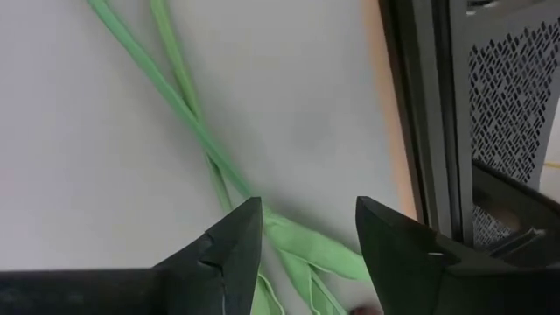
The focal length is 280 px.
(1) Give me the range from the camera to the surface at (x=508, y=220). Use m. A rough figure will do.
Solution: 0.17 m
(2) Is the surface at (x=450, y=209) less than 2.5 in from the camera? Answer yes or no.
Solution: no
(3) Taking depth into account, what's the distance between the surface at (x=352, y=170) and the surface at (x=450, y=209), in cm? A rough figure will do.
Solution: 6 cm
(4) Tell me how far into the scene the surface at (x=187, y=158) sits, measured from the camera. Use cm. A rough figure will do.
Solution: 11 cm
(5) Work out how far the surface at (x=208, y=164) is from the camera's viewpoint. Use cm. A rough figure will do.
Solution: 12 cm
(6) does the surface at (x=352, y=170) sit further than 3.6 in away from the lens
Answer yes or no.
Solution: yes
